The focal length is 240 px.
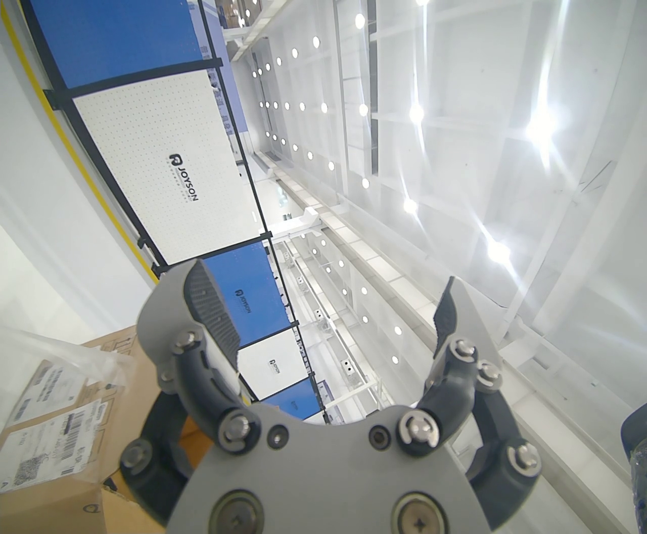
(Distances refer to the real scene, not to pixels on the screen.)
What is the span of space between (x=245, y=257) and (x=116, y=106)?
1591 millimetres

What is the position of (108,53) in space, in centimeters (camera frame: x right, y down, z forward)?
(-147.7, -142.1, 143.0)

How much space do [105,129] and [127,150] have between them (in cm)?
17.8

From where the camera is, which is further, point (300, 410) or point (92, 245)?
point (300, 410)

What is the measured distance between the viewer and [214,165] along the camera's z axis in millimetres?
2064

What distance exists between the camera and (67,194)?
1.409 m

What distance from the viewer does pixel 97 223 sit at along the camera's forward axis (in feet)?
5.387

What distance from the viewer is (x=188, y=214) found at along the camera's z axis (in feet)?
7.171

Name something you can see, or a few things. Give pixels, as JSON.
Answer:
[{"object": "ceiling", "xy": [454, 126]}]

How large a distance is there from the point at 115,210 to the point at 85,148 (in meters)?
0.490

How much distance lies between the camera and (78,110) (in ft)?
4.979

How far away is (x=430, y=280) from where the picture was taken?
8686 millimetres

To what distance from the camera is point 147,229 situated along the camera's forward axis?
2107mm

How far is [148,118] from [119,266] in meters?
1.133

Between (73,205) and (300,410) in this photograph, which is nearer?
(73,205)

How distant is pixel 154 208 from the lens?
80.23 inches

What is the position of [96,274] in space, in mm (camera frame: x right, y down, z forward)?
(-1503, 51, 1471)

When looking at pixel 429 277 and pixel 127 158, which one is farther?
pixel 429 277
